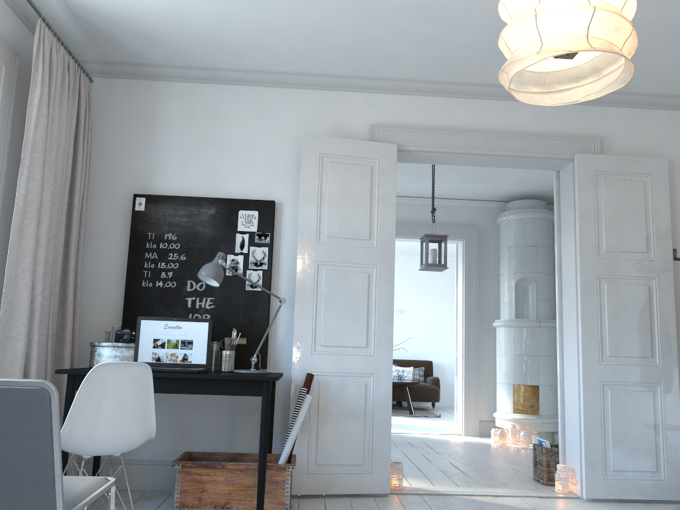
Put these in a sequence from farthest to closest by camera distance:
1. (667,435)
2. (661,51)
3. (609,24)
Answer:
(667,435), (661,51), (609,24)

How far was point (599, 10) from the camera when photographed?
136 cm

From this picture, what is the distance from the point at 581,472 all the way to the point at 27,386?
141 inches

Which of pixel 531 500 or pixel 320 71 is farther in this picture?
pixel 320 71

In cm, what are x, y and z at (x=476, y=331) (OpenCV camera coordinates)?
(163, 78, 701)

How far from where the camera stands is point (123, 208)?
3999mm

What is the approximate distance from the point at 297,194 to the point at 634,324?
8.07 ft

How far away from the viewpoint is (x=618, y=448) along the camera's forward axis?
387 centimetres

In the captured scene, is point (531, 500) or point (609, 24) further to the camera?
point (531, 500)

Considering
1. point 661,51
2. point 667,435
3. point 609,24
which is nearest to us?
point 609,24

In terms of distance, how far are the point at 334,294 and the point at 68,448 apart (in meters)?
1.84

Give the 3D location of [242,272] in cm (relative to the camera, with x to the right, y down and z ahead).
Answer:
(-65, 5, 392)

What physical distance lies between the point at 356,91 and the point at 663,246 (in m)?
2.40

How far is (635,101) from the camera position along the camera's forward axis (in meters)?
4.27

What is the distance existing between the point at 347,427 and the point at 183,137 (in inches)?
89.2

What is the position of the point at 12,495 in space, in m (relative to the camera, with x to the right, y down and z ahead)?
(-0.85, 0.59, 1.52)

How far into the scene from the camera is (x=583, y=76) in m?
1.64

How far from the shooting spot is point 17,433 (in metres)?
1.51

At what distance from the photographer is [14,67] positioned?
335cm

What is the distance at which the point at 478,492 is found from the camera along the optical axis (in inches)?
154

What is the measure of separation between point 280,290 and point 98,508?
1.66 m

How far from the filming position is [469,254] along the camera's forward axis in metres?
7.15

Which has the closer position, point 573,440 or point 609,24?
point 609,24
